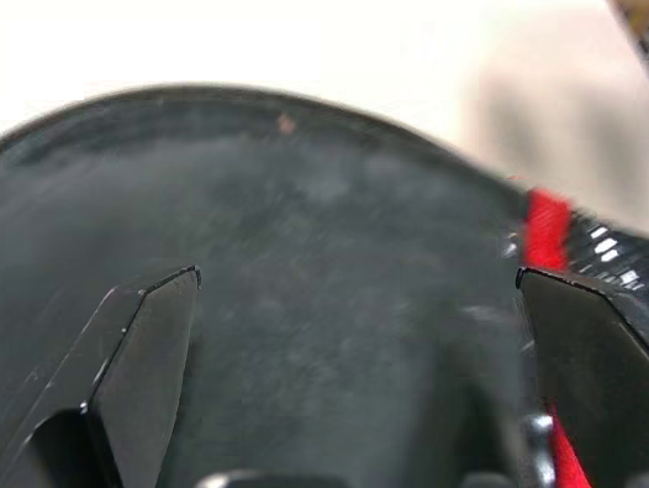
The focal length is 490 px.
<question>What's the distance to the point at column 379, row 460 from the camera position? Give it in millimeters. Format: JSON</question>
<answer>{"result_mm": 103}</answer>
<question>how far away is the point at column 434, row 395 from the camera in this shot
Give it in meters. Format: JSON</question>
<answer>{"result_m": 0.113}</answer>
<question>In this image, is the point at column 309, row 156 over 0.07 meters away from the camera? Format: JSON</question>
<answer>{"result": true}</answer>
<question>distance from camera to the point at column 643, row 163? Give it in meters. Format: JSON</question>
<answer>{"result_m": 0.241}</answer>
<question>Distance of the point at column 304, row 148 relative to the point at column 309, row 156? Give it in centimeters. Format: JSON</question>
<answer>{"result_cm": 0.3}</answer>
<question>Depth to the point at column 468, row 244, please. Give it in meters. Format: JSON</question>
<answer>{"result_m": 0.148}</answer>
